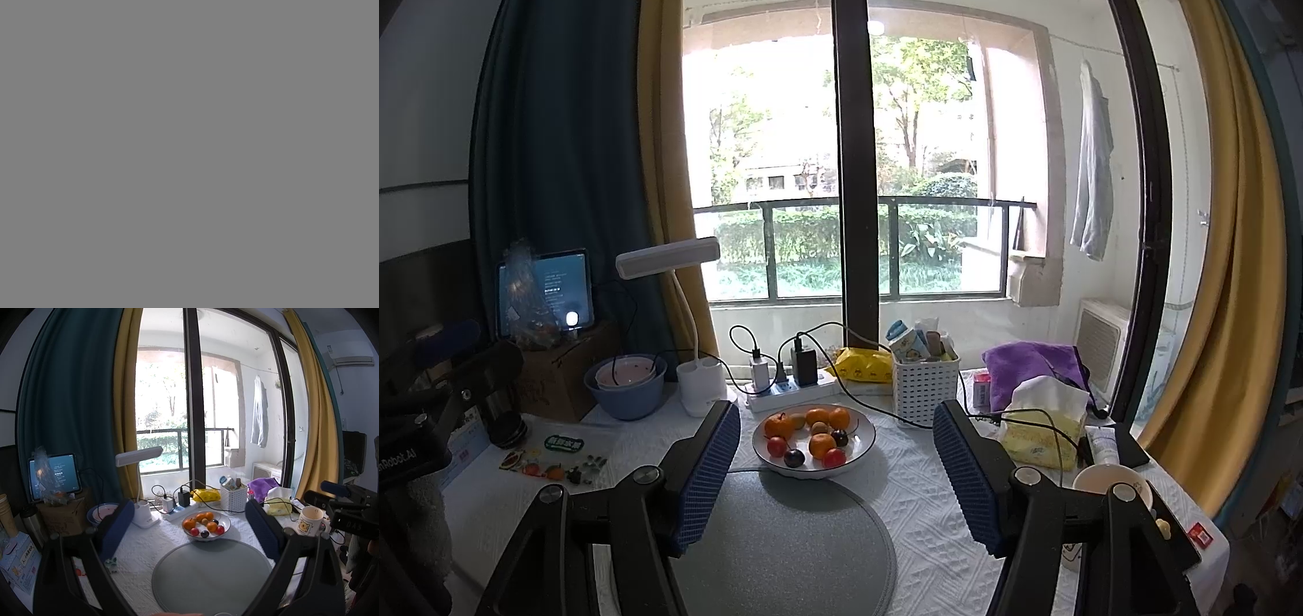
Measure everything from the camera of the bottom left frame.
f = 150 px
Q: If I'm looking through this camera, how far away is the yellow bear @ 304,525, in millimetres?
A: 335 millimetres
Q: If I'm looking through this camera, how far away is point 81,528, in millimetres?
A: 352 millimetres
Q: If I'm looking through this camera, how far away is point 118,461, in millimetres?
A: 367 millimetres
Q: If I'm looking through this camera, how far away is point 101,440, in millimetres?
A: 479 millimetres
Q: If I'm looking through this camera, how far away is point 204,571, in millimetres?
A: 300 millimetres
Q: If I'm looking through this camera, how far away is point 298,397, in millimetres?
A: 1364 millimetres
